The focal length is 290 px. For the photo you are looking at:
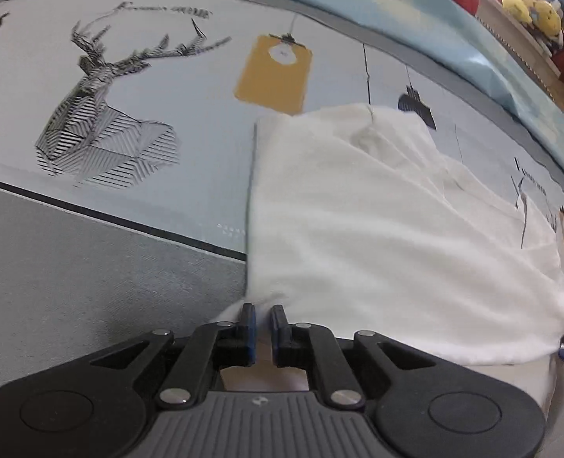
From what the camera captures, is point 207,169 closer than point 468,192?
Yes

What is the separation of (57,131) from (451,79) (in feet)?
1.758

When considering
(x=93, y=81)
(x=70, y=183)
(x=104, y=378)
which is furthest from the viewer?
(x=93, y=81)

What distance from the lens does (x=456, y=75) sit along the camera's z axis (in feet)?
1.294

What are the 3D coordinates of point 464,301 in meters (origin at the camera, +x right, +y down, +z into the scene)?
(0.165, 0.062, 0.219)

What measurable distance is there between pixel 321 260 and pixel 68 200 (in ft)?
0.582

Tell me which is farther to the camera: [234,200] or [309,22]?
[309,22]

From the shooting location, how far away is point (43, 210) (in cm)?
15.2

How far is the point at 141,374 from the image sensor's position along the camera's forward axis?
0.211 feet

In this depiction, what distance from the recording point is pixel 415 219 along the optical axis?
22.1 cm

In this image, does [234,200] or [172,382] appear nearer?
[172,382]

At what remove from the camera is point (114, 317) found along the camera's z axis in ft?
0.485

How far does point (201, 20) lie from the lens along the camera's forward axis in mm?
256

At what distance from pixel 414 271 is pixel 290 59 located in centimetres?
23.5

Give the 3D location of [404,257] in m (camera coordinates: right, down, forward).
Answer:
(0.092, 0.020, 0.204)

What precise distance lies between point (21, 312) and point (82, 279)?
0.055 metres

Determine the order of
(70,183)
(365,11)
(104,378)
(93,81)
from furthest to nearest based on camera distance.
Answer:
1. (365,11)
2. (93,81)
3. (70,183)
4. (104,378)

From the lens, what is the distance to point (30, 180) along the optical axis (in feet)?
0.505

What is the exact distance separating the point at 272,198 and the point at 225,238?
0.132 feet

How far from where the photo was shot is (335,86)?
0.270 meters

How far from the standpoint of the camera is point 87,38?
209mm

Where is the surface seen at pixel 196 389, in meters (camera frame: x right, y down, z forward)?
(-0.020, 0.039, 0.061)

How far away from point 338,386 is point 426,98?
0.377 meters
